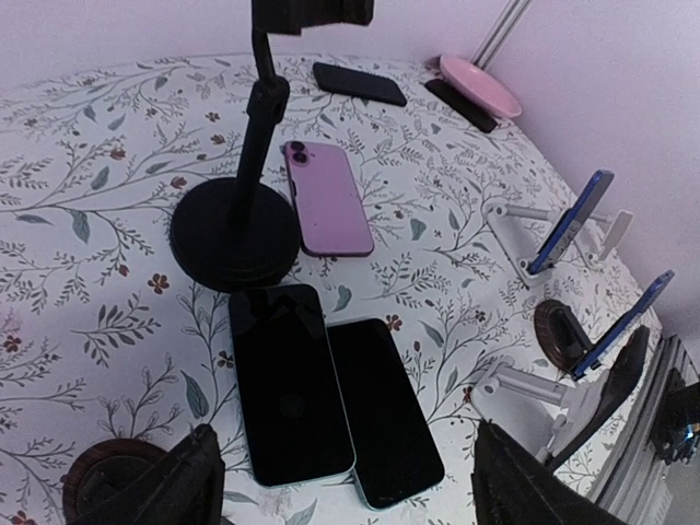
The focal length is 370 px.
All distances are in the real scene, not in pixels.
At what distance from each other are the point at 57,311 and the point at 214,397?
5.35 inches

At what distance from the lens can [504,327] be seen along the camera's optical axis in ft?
1.21

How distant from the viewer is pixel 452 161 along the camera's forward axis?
0.50m

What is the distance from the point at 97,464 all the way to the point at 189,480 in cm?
17.1

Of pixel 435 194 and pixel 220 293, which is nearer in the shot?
pixel 220 293

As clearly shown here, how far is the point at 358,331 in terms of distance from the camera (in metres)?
0.29

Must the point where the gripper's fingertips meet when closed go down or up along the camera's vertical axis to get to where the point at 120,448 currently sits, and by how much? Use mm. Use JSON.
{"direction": "down", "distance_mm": 69}

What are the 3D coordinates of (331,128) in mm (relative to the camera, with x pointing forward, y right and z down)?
(441, -18, -158)

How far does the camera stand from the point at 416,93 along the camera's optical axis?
0.58 m

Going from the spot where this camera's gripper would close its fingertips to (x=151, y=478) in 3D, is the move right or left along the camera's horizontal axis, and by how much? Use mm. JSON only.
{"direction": "left", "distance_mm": 42}

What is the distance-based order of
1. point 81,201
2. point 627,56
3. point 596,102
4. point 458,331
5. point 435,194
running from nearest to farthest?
point 81,201 → point 458,331 → point 435,194 → point 627,56 → point 596,102

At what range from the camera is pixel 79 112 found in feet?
1.04

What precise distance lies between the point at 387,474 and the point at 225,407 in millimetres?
123

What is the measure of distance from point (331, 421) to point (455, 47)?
0.75m

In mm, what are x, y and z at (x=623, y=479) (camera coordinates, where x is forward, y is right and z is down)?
(311, 339, 271)

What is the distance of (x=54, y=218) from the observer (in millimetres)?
250

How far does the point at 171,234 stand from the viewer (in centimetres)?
27.7

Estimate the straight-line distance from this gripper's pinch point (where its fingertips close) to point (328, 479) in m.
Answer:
0.17

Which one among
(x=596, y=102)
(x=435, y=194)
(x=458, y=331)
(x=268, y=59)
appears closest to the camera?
(x=268, y=59)

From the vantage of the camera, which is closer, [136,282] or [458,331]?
[136,282]

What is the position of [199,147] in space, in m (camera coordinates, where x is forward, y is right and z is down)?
(0.349, -0.149, -0.112)

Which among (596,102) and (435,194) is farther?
(596,102)

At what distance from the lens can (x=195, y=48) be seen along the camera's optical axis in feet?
1.40

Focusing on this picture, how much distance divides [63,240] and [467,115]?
0.62 meters

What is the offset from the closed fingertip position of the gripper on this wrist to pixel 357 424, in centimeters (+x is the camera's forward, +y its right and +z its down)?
(15.6, 0.7, 6.9)

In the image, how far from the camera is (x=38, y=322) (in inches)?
8.09

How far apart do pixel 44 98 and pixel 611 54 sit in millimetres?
902
